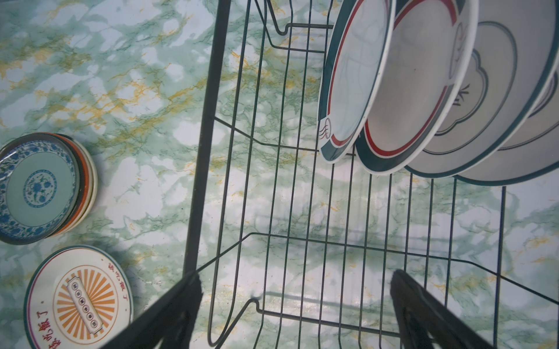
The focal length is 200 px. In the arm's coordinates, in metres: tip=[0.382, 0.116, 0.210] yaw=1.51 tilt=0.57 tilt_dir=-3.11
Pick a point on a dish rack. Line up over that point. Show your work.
Dish rack: at (303, 230)
Where the gripper would land: (299, 222)
Error right in the image ≈ 0.007 m
Error up in the image ≈ -0.012 m
Image right, in the arm's axes = (cos(yaw), sin(yaw)) = (cos(1.51), sin(1.51)) = (0.061, 0.998)
Image up, in the arm's axes = (-sin(yaw), cos(yaw)) = (-0.998, 0.061)
Move = error right × image right + error up × image up = 0.007 × (0.061, 0.998) + (-0.012) × (-0.998, 0.061) = (0.012, 0.006) m
Target = tip + move = (0.382, 0.116) + (0.012, 0.006) = (0.394, 0.122) m
Length of the move = √(0.012² + 0.006²) = 0.013 m
Already lined up (within 0.02 m)? 0.013 < 0.02, so yes
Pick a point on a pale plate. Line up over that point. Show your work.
Pale plate: at (435, 27)
Where the gripper would land: (299, 222)
Error right in the image ≈ 0.110 m
Error up in the image ≈ 0.165 m
Image right, in the arm's axes = (cos(yaw), sin(yaw)) = (cos(1.51), sin(1.51)) = (0.061, 0.998)
Image up, in the arm's axes = (-sin(yaw), cos(yaw)) = (-0.998, 0.061)
Move = error right × image right + error up × image up = 0.110 × (0.061, 0.998) + 0.165 × (-0.998, 0.061) = (-0.158, 0.120) m
Target = tip + move = (0.382, 0.116) + (-0.158, 0.120) = (0.224, 0.236) m
Length of the move = √((-0.158)² + 0.120²) = 0.198 m
Already lined up (within 0.02 m)? 0.198 ≥ 0.02, so no
